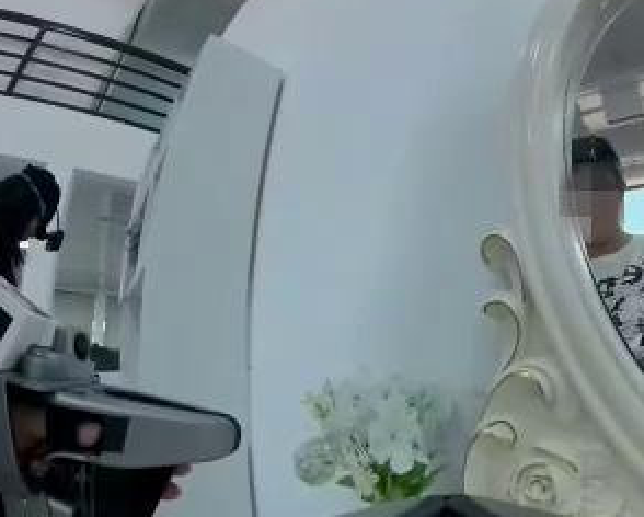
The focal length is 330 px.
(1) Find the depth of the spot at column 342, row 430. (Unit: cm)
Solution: Roughly 25.3 cm.
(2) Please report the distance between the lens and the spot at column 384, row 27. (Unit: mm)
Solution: Roughly 626 mm.
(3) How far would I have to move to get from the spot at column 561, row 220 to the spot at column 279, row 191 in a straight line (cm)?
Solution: Roughly 68.8 cm.
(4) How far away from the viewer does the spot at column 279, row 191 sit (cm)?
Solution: Roughly 83.5 cm.
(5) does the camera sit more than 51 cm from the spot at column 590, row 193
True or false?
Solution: False.
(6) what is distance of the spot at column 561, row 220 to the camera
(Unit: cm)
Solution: Roughly 22.3 cm.
